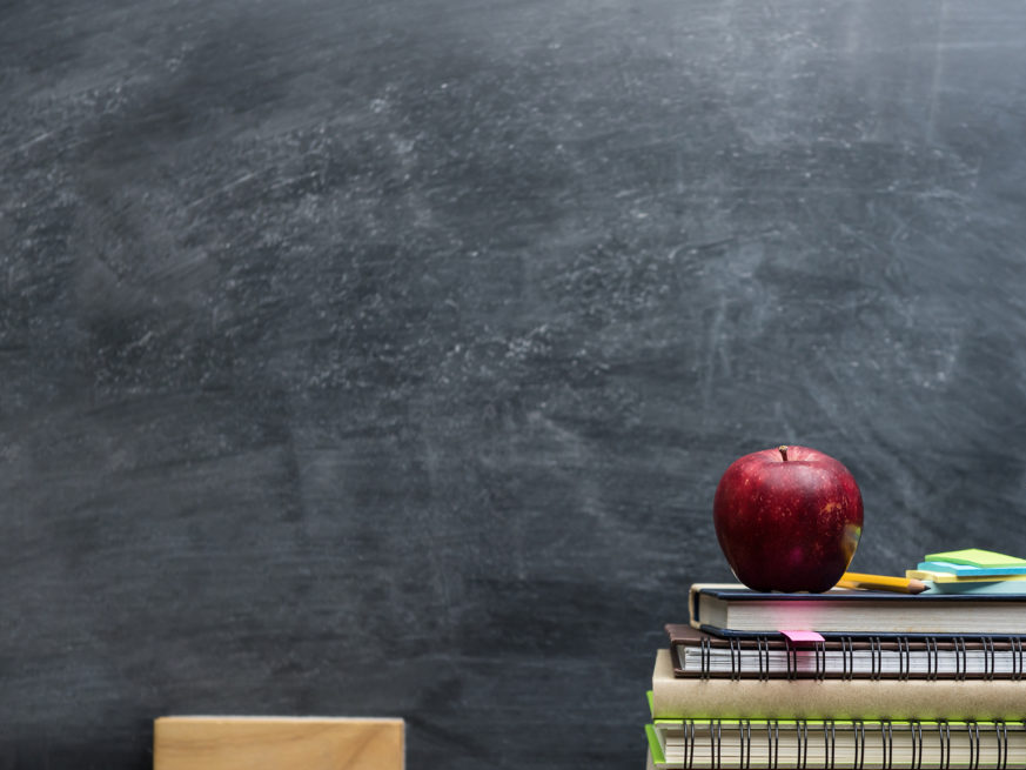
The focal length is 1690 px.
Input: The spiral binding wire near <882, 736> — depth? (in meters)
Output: Around 0.826m.
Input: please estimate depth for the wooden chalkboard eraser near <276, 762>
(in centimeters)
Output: Around 99.7cm.
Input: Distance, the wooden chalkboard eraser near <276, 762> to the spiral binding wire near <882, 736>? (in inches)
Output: Around 15.0in.
